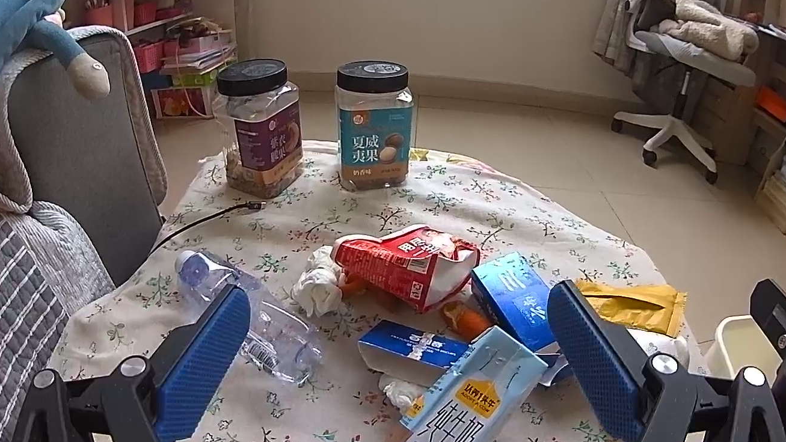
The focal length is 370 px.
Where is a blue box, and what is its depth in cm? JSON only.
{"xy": [512, 299], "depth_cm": 29.6}
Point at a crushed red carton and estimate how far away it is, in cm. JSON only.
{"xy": [406, 261], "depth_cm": 28.6}
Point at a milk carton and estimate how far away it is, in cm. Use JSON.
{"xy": [460, 413], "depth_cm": 19.5}
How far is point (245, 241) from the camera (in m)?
0.402
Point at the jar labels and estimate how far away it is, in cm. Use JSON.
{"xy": [373, 142], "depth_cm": 46.6}
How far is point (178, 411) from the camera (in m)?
0.063
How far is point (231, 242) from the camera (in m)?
0.399
